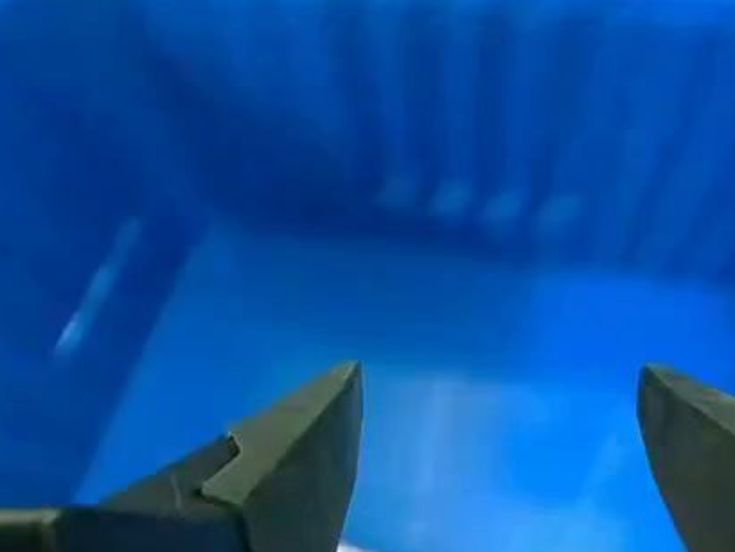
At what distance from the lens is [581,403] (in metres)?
0.31

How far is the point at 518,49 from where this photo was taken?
0.808 ft

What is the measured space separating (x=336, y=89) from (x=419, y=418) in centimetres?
18.1

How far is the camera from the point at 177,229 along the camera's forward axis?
387 mm

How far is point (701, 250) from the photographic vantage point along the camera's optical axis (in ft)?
1.05

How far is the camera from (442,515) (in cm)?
29.9

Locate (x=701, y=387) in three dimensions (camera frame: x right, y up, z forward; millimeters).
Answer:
(53, -18, 86)

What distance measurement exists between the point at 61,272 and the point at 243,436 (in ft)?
0.87

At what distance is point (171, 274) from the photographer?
385mm

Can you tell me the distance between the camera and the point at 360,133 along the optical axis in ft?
1.04

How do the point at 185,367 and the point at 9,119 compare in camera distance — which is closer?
the point at 9,119

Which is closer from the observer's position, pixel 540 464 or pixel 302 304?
pixel 540 464

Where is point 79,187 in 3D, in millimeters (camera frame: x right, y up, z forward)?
(-140, 43, 309)

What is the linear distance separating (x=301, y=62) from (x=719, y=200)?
22.5cm

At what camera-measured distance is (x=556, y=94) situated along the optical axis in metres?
0.26

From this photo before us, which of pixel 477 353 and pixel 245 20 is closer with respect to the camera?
pixel 245 20

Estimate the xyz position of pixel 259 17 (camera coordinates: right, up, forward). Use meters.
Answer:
(-0.047, 0.116, 0.271)

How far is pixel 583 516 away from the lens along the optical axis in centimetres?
28.5

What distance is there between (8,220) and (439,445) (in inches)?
9.04

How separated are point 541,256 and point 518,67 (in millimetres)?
139

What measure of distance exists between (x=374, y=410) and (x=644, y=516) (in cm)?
15.4
